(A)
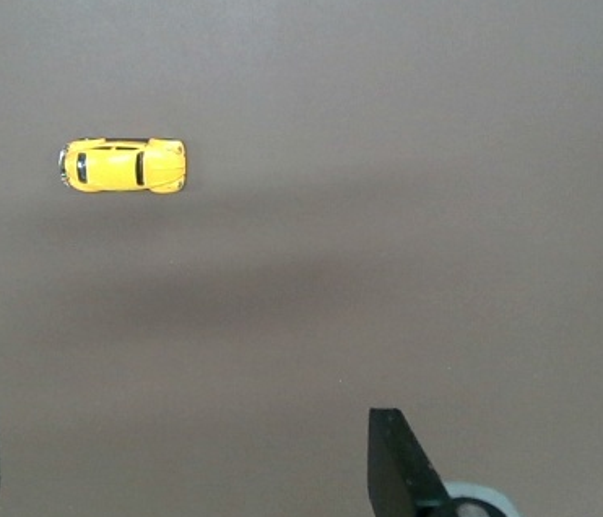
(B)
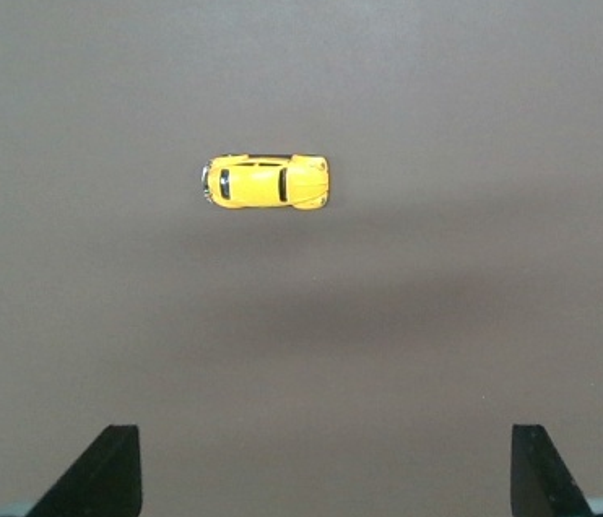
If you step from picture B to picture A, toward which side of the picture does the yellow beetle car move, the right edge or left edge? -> Left edge
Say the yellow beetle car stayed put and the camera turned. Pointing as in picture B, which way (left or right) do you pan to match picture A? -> Right
